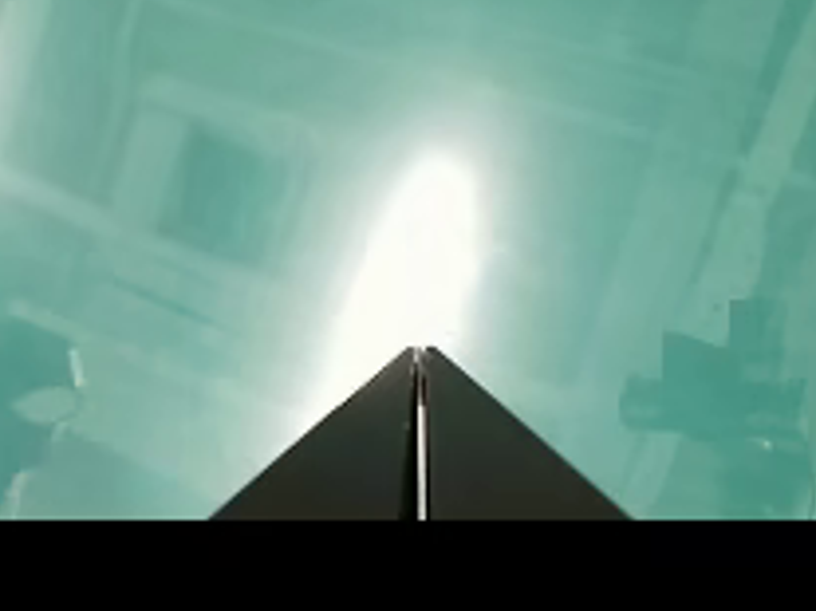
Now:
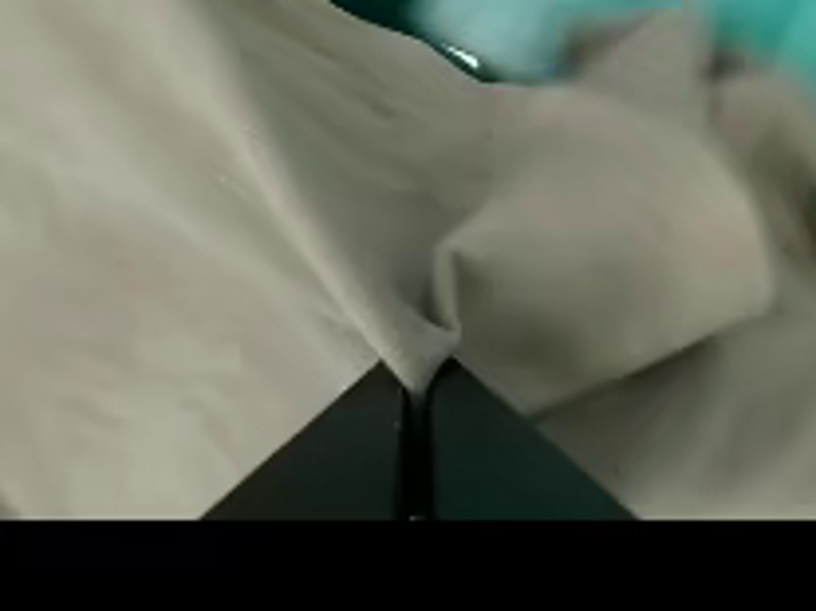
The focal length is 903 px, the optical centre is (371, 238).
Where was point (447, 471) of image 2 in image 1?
on the gripper
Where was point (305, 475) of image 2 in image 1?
on the gripper
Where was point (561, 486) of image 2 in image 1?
on the gripper
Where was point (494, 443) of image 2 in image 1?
on the gripper
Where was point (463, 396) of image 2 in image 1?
on the gripper
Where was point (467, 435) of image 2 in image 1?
on the gripper
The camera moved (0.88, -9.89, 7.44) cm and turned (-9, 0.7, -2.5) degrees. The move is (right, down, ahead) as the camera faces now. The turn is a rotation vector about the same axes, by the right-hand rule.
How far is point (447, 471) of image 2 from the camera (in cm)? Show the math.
Same point in image 1: it moves with the camera, so can't triangulate
Depth by eye ≈ 11.9 cm
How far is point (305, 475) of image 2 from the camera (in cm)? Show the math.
Same point in image 1: it moves with the camera, so can't triangulate
Depth by eye ≈ 11.2 cm
